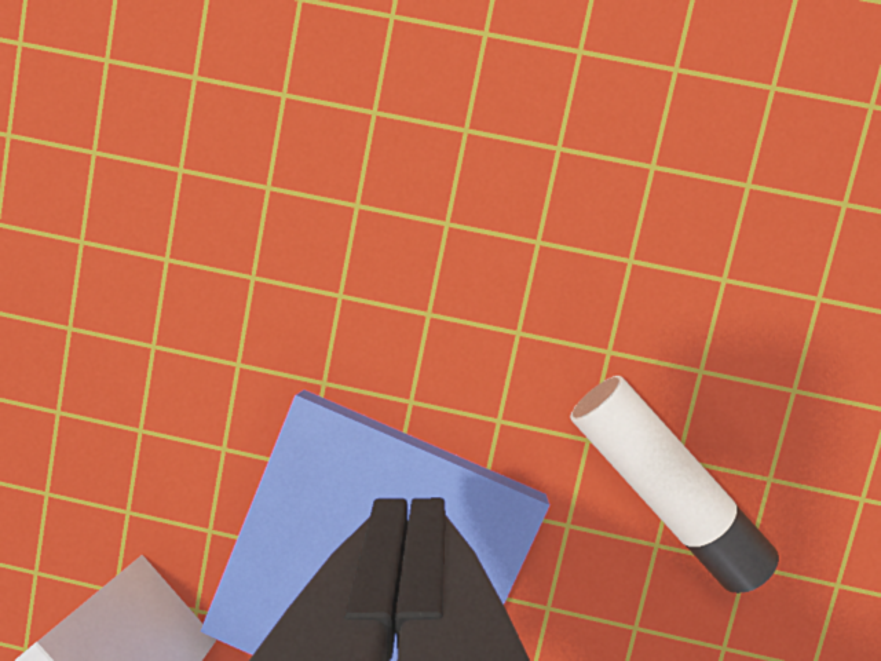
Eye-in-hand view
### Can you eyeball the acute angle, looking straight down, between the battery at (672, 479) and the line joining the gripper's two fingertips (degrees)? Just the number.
49

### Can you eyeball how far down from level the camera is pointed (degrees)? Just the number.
84

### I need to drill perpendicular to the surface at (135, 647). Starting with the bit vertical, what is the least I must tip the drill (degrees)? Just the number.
90

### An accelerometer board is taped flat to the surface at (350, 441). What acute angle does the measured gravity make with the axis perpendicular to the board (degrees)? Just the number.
0

